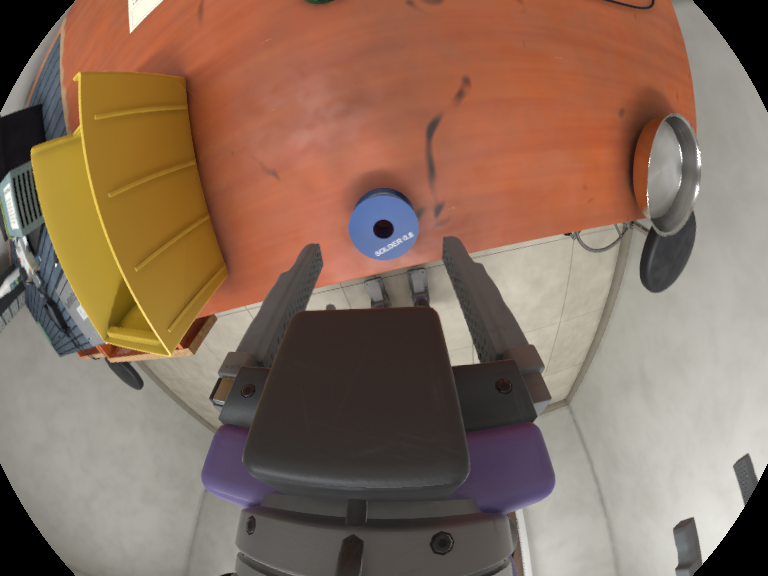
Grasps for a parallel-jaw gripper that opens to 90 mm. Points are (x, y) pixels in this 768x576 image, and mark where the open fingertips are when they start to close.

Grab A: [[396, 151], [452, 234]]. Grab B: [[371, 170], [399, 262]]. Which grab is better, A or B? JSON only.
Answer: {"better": "B", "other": "misses"}

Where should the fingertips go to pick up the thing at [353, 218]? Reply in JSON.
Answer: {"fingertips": [[339, 219], [428, 223]]}

